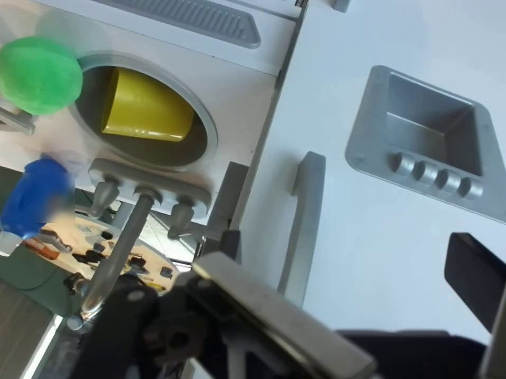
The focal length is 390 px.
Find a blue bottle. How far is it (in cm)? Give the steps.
Pixel: (42, 188)
Edges: (6, 255), (56, 162)
Size in the image = √((56 − 6)² + (255 − 162)²) = 106 px
Real size ≈ 13.0 cm
Distance from the camera = focal length × real size ÷ size in the image = 390 × 13.0 ÷ 106 = 47.8 cm
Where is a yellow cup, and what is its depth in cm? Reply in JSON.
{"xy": [147, 111], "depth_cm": 38.9}
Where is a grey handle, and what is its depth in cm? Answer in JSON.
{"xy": [309, 182], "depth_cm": 23.7}
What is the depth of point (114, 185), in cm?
48.4
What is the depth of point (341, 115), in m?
0.304
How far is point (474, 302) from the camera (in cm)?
14.1
